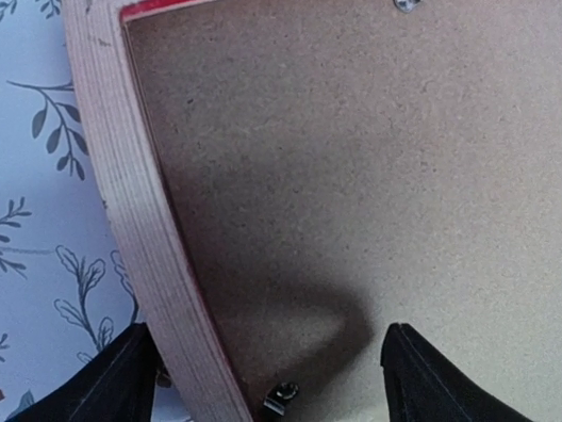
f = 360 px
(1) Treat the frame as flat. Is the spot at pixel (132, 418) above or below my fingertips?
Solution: below
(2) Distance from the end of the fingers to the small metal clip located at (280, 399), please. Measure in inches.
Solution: about 0.7 inches
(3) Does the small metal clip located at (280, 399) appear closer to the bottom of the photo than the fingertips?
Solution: yes
